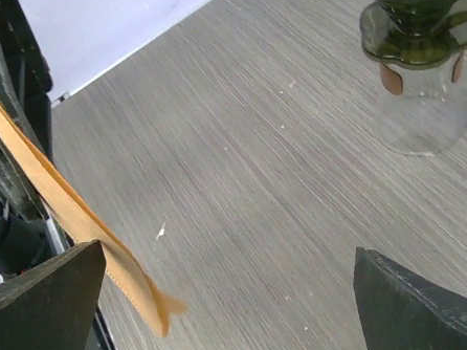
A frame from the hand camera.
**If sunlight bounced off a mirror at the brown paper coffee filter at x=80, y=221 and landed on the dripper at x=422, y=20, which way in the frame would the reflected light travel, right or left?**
right

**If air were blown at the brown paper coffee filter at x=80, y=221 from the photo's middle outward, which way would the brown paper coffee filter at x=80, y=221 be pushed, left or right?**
left

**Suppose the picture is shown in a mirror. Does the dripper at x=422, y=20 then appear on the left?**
yes

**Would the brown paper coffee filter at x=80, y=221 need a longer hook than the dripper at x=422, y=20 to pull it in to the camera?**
no

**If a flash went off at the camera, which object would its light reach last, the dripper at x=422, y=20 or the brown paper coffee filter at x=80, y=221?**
the dripper

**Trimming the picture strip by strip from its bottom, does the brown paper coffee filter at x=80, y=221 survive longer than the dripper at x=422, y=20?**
no

